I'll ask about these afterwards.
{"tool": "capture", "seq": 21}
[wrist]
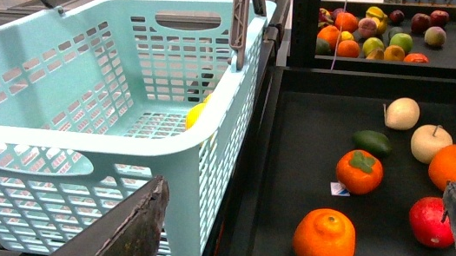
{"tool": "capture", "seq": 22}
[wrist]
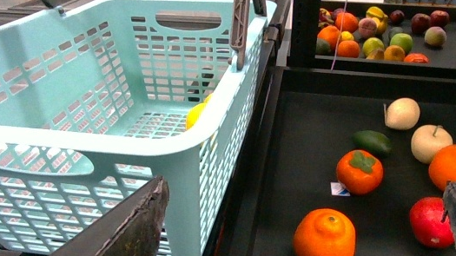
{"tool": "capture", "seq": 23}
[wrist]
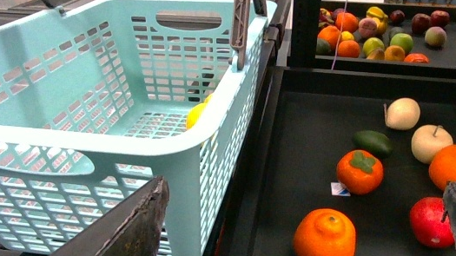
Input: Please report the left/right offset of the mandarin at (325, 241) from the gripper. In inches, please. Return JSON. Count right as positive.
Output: {"right_in": 2.4}
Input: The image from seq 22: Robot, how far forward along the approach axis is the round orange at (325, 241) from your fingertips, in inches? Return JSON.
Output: {"estimate_in": 9.9}
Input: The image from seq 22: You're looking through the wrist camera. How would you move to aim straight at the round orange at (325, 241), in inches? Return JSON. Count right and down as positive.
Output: {"right_in": 2.4, "down_in": 12.6}
